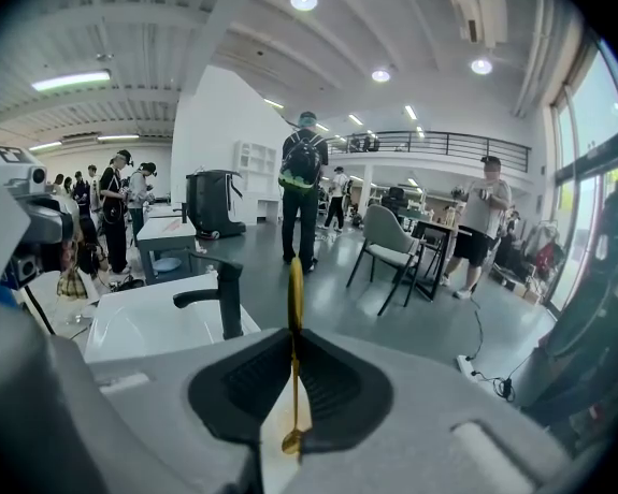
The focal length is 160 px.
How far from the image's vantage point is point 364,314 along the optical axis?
118.4 centimetres

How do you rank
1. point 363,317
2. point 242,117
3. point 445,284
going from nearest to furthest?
point 363,317 < point 445,284 < point 242,117

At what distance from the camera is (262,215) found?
166.17 inches

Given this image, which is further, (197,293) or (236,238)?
(236,238)

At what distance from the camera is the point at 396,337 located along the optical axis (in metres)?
0.962

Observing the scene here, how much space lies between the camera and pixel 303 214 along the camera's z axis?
1656mm

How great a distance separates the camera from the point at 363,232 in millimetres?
1299

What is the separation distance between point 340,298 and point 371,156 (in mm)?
5759

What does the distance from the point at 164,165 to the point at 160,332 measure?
4.585 meters

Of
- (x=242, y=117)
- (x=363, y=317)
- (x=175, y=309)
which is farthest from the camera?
(x=242, y=117)

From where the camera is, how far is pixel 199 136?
2.303m

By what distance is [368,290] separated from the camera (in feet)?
5.029

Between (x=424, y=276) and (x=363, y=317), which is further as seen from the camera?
(x=424, y=276)

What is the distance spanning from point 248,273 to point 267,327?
71.5 cm

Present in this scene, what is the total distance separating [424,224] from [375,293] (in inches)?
33.78

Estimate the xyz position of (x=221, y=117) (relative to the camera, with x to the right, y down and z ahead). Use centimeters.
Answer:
(-177.4, -273.7, 255.7)

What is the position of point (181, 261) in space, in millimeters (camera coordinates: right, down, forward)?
(-1115, 127, 1166)

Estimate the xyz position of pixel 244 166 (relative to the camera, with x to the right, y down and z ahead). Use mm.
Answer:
(-1435, -1822, 3252)

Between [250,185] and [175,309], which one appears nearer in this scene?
[175,309]

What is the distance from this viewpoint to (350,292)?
1.461m

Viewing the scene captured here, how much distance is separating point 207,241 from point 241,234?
2.151ft

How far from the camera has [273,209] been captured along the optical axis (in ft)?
13.525

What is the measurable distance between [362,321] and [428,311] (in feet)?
2.411
